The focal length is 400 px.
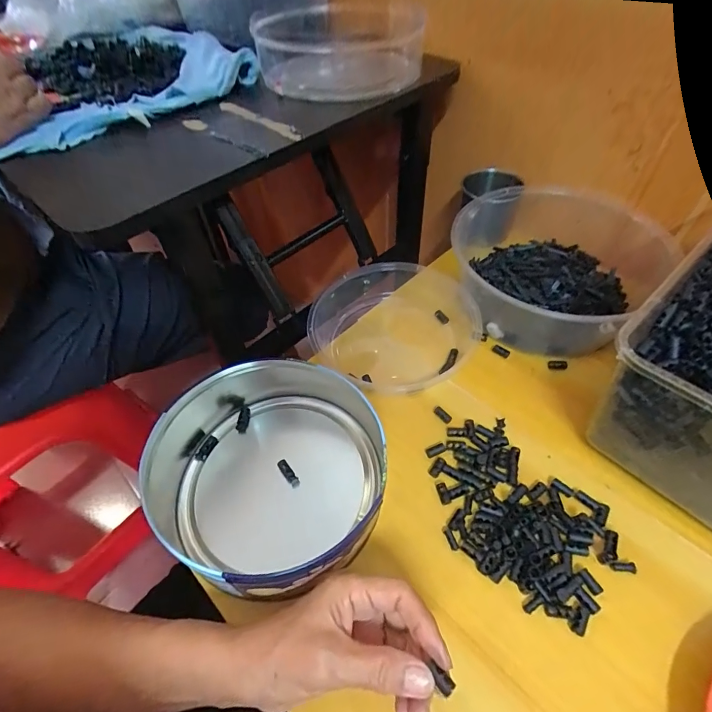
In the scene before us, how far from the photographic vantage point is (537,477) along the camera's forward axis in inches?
14.29

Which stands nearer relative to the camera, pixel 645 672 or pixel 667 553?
pixel 645 672

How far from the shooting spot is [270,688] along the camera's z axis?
23.7 cm

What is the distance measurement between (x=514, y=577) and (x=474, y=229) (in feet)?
1.343

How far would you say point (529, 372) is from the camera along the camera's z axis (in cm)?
44.9

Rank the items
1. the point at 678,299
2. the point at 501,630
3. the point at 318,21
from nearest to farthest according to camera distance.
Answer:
1. the point at 501,630
2. the point at 678,299
3. the point at 318,21

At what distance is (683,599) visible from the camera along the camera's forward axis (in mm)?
305

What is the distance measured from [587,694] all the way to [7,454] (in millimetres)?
695

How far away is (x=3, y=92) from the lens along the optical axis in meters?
0.398

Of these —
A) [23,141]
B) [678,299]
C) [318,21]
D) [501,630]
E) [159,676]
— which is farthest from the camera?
[318,21]

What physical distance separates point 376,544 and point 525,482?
145 mm

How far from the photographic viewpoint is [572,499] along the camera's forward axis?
34.9 cm

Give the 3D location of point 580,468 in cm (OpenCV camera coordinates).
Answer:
(21.1, 10.5, 37.3)

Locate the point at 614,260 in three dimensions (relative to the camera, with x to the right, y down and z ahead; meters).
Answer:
(0.321, -0.119, 0.494)

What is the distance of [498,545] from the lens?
0.324 metres

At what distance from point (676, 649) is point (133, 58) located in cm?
81.3

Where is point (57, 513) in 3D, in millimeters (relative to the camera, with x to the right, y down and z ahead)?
(-700, 369, 932)

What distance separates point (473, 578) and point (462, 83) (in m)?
0.586

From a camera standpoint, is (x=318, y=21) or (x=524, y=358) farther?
(x=318, y=21)

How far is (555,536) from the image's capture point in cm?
32.9

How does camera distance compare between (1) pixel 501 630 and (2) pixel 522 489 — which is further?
(2) pixel 522 489

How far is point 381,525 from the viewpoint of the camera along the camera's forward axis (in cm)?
34.5

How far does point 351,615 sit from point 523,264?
42.2cm
